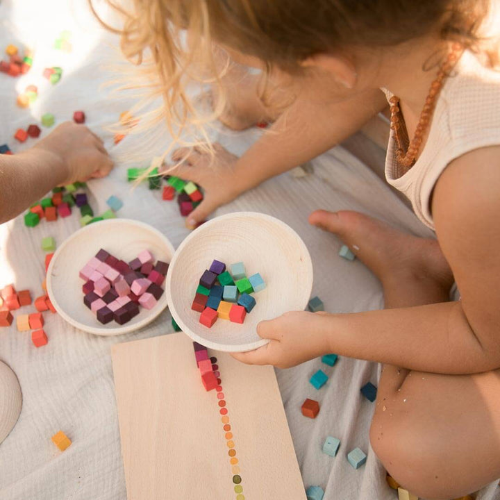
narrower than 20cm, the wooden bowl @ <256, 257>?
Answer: Yes
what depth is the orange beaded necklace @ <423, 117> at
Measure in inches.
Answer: 24.9
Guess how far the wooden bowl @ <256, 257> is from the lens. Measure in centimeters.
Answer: 78.1
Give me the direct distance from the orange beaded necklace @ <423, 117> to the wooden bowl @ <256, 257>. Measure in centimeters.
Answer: 21.4
